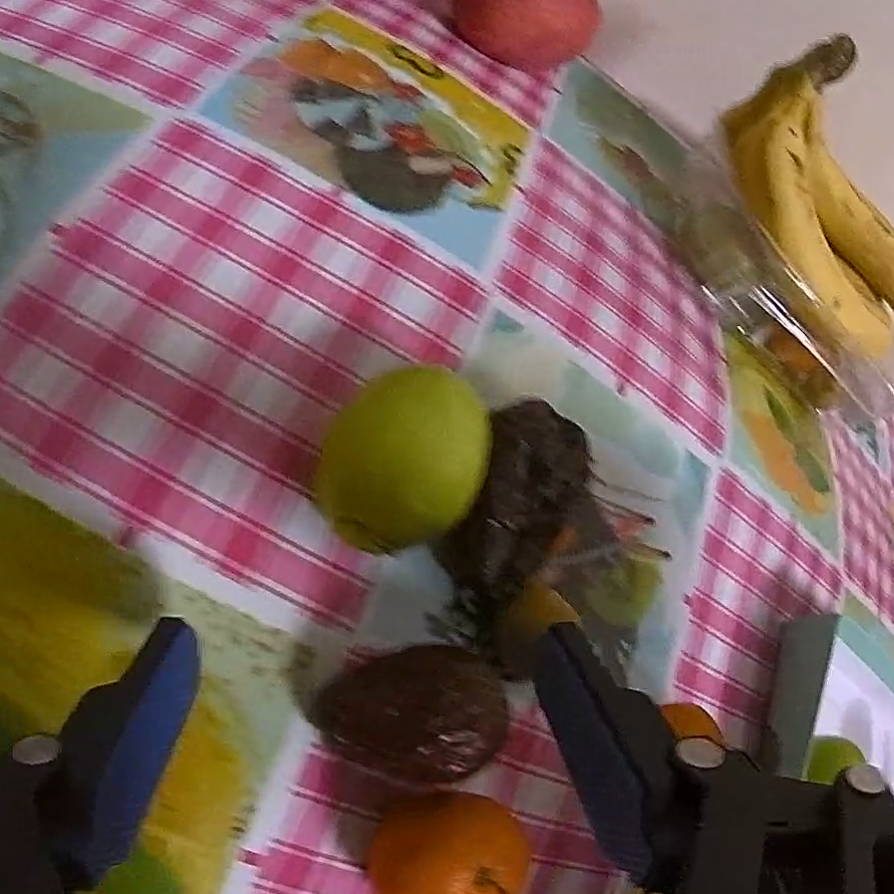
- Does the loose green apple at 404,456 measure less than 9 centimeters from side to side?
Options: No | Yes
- Yes
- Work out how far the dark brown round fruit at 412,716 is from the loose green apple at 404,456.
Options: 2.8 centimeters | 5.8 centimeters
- 5.8 centimeters
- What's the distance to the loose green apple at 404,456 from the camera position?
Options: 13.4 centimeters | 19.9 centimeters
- 13.4 centimeters
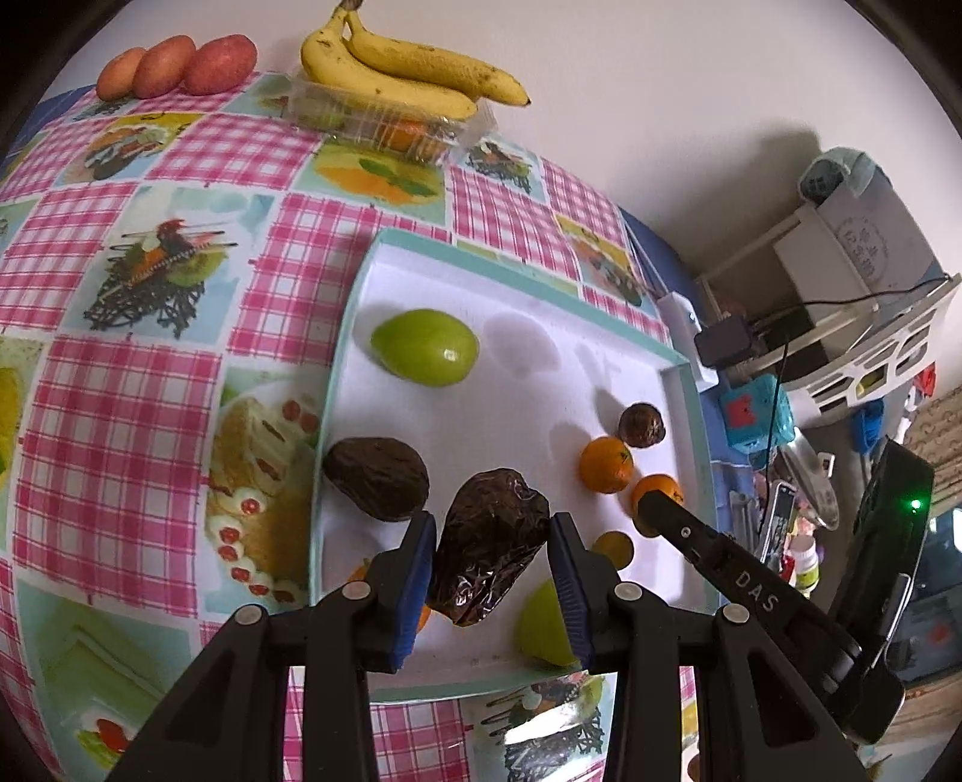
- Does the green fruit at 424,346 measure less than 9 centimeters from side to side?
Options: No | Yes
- Yes
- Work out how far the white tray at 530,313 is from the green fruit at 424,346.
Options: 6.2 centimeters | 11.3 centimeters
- 11.3 centimeters
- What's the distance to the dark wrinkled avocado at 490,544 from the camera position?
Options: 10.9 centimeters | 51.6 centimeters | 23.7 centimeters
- 10.9 centimeters
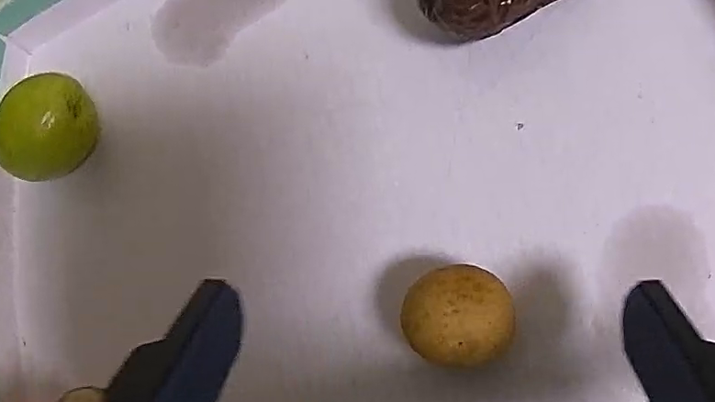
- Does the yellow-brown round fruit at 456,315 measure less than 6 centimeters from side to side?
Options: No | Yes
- Yes
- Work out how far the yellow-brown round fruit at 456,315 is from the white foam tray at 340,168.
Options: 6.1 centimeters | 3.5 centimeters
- 6.1 centimeters
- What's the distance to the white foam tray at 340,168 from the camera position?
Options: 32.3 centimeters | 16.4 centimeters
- 16.4 centimeters
